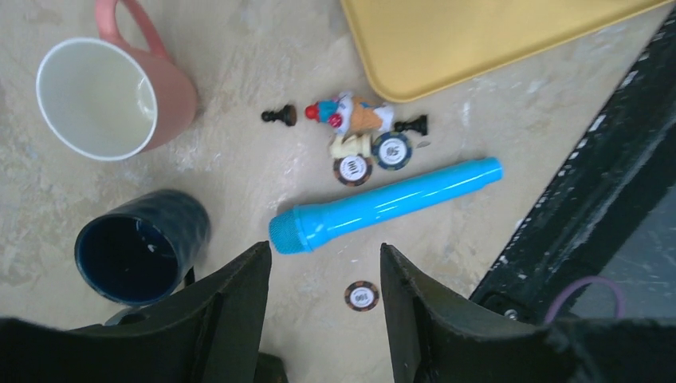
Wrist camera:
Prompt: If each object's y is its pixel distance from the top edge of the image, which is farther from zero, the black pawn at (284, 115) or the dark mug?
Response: The dark mug

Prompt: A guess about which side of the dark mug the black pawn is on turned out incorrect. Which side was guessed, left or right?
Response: Left

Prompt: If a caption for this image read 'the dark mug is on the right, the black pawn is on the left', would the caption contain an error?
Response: Yes

